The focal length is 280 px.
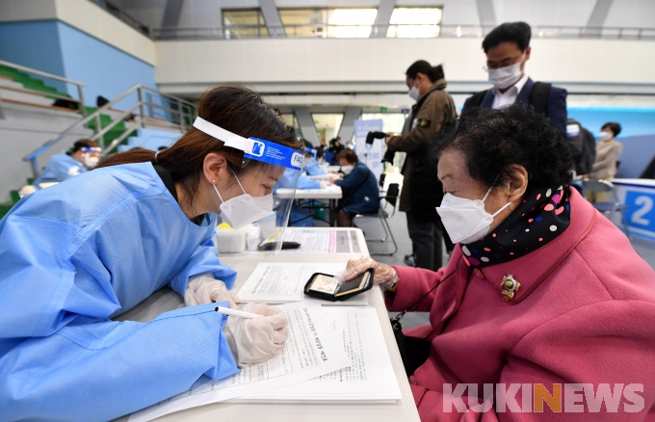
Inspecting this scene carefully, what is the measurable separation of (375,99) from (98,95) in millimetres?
7320

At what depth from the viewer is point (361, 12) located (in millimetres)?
8531

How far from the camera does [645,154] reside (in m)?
5.28

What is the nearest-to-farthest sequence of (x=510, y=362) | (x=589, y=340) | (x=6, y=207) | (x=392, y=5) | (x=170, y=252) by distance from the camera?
(x=589, y=340) < (x=510, y=362) < (x=170, y=252) < (x=6, y=207) < (x=392, y=5)

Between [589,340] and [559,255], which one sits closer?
[589,340]

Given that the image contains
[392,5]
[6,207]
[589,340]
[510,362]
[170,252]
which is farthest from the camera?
[392,5]

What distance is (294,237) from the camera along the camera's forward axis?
1.46 meters

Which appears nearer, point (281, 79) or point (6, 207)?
point (6, 207)

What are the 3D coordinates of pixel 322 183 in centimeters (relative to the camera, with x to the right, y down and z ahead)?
(-7, -35, 361)

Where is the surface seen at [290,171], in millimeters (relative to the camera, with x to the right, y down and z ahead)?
(-129, -136, 973)

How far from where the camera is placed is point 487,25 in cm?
814

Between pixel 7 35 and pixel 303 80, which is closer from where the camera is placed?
pixel 7 35

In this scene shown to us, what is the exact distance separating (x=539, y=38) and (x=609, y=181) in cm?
655

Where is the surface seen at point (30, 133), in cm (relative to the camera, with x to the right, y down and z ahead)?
(-438, -114, 412)

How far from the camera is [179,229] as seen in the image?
2.71 ft

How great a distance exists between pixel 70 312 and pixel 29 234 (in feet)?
0.53

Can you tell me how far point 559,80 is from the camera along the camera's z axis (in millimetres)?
8000

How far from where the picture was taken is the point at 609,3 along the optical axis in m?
8.06

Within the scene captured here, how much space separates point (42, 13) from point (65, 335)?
8.01 m

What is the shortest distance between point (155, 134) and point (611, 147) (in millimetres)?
8334

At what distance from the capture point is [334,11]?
8484mm

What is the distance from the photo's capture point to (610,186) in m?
3.14

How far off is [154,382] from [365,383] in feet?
1.25
